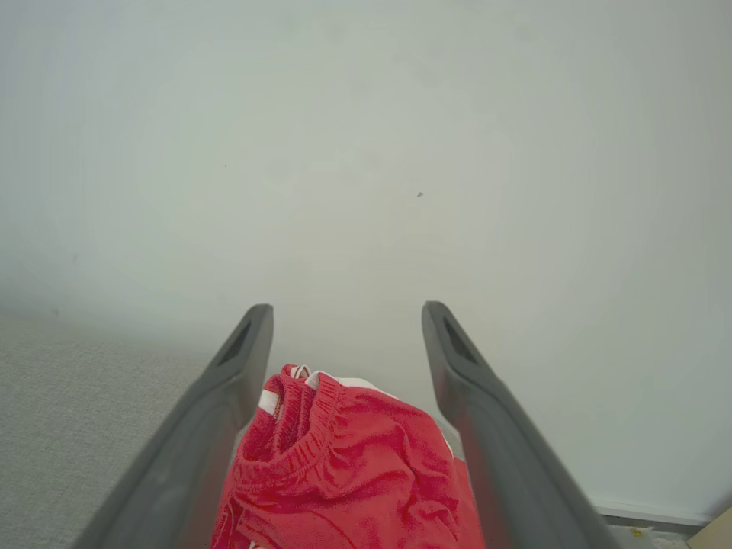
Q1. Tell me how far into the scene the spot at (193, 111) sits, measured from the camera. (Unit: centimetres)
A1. 42 cm

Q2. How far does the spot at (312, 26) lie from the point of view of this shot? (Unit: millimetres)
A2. 393 mm

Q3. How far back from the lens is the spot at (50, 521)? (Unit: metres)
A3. 0.21 m

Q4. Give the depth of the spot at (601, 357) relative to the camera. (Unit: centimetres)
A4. 56 cm

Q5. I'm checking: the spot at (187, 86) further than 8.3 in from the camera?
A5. yes

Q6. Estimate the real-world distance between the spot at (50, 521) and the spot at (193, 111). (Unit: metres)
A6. 0.39 m

